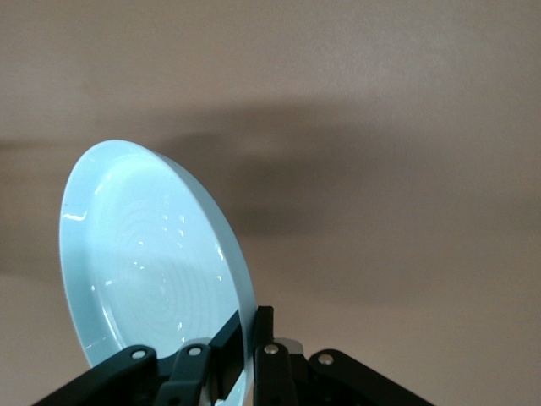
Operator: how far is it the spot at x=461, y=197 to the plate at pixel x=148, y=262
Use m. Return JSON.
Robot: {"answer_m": 0.280}
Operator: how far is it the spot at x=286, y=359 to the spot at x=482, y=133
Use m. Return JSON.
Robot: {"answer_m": 0.277}
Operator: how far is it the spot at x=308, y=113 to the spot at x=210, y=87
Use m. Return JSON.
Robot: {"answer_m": 0.095}
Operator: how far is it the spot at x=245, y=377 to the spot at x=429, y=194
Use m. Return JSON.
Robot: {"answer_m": 0.251}
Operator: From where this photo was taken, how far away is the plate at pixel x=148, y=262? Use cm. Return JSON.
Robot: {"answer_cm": 18.5}
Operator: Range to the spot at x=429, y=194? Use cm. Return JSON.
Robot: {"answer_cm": 31.0}
